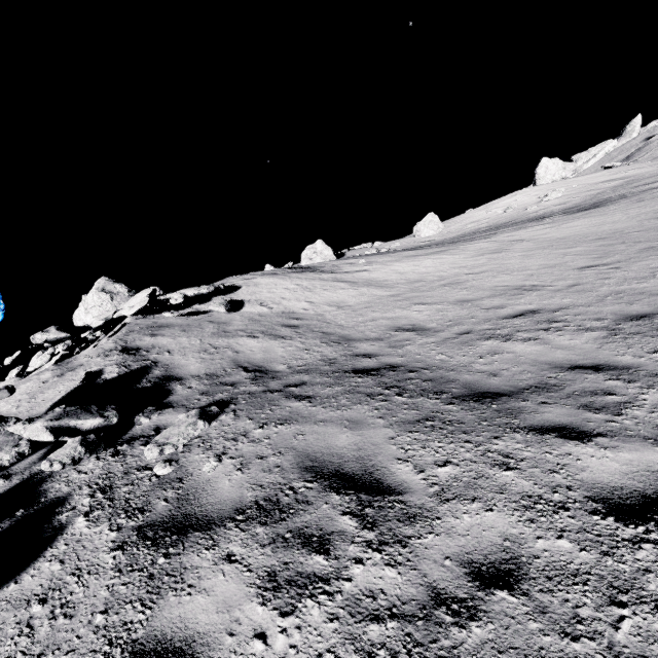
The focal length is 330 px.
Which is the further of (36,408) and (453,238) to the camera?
(453,238)

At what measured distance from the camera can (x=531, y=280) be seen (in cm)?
1060

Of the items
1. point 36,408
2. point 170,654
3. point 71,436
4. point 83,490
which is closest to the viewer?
point 170,654

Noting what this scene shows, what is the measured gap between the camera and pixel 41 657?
93.7 inches

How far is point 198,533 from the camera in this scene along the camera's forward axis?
316 centimetres

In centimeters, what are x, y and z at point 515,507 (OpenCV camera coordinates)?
(164, 157, 289)

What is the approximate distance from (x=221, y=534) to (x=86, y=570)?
121 cm

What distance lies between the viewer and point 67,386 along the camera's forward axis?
740cm

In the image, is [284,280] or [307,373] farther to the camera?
[284,280]

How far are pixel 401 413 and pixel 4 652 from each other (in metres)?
4.20

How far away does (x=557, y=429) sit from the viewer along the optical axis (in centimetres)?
377

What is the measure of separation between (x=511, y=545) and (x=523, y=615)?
0.49m

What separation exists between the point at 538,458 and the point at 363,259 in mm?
17603

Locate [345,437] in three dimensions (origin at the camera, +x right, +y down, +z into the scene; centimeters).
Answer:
(21, 137, 415)

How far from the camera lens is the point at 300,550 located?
2830 millimetres

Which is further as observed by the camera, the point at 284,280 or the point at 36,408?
the point at 284,280

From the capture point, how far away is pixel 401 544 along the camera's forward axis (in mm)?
2740

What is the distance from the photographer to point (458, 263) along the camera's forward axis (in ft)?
50.4

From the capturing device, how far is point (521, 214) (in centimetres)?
3072

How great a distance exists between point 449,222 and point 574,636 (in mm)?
42295

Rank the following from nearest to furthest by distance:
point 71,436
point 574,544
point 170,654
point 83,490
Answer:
1. point 170,654
2. point 574,544
3. point 83,490
4. point 71,436

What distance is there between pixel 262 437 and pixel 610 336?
20.2 ft

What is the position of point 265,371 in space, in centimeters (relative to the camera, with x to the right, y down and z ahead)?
(-136, 91, 705)
